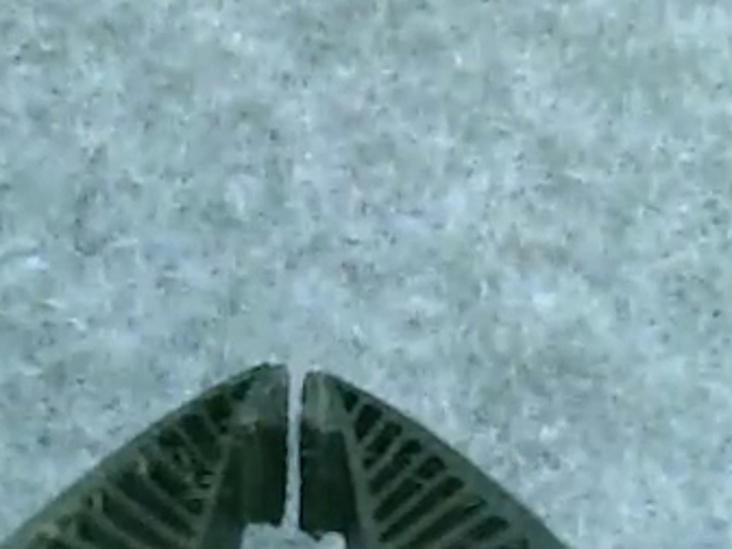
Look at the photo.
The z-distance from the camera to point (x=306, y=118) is 16 centimetres.
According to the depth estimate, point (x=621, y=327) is 15 centimetres from the camera.
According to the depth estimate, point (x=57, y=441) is 15 centimetres from the camera.
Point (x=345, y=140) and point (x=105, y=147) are 4 centimetres apart.
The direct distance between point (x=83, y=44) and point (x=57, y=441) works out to 6 centimetres.
